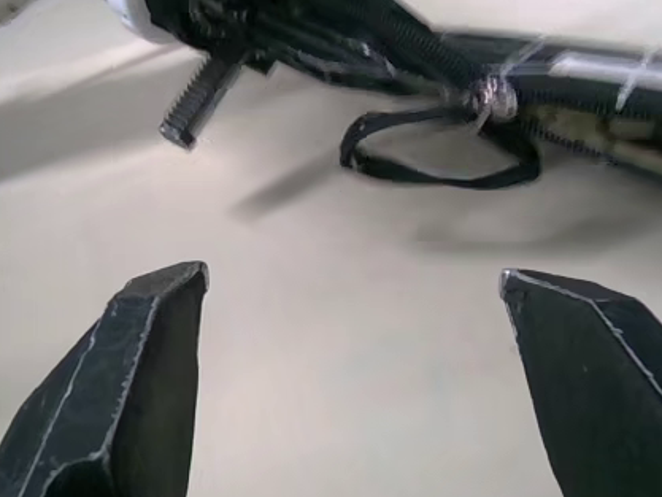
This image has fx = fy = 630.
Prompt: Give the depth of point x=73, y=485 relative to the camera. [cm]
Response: About 5.8 cm.

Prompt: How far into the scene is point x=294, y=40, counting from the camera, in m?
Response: About 0.207 m.

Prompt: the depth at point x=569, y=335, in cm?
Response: About 8.4 cm.

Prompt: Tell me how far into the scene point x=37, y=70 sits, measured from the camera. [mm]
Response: About 346 mm.

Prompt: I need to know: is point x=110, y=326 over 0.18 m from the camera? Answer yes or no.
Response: No.

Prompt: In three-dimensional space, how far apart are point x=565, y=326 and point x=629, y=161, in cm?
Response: About 15.8 cm.

